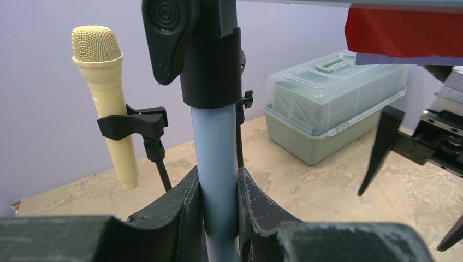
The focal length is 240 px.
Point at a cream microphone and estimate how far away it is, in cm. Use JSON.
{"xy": [97, 58], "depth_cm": 24.5}
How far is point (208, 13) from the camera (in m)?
0.071
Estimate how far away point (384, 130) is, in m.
0.264
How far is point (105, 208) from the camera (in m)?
0.581
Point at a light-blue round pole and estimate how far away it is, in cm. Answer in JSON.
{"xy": [214, 121], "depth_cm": 9.2}
